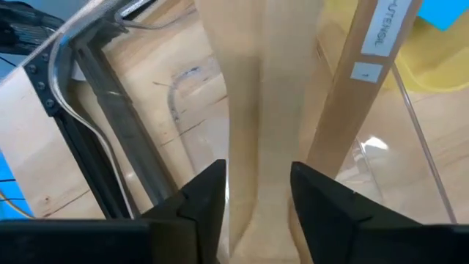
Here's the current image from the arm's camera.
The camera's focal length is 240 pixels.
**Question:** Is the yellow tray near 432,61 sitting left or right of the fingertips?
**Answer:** right

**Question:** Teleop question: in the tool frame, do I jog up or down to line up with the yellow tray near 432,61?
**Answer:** up

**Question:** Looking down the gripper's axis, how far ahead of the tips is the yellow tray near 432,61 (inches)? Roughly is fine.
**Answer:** 4

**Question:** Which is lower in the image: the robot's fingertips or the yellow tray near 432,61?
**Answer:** the robot's fingertips

